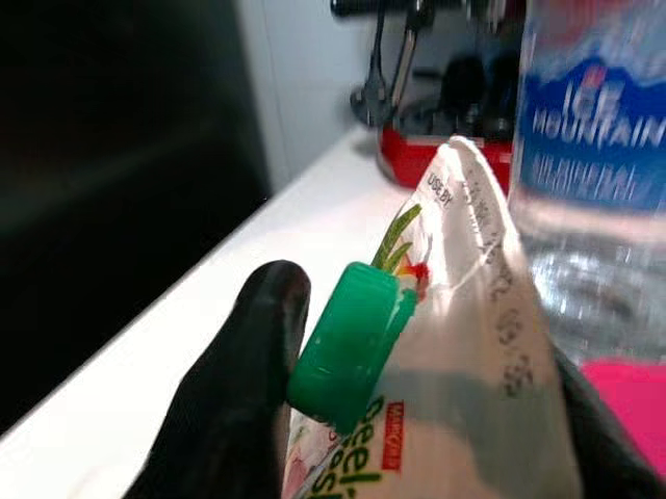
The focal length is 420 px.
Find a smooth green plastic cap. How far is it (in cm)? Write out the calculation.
Pixel: (348, 349)
Edge pixels: (315, 419), (386, 271)
Size in pixels = √((386 - 315)² + (419 - 271)²) = 164 px
Actual size ≈ 3.2 cm
Depth = focal length × actual size / size in pixels = 420 × 3.2 / 164 = 8.2 cm
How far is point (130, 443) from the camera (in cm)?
16.9
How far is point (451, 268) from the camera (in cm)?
8.3
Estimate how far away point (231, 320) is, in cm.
7.7
